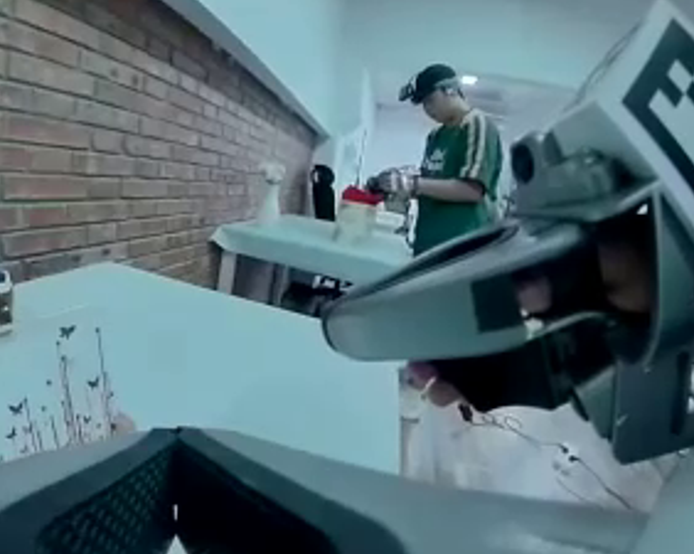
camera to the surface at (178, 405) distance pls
approx. 32.6 cm

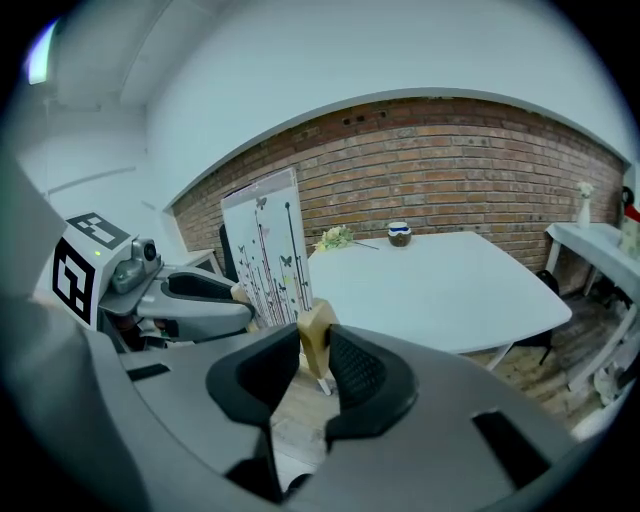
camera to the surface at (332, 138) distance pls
approx. 69.8 cm

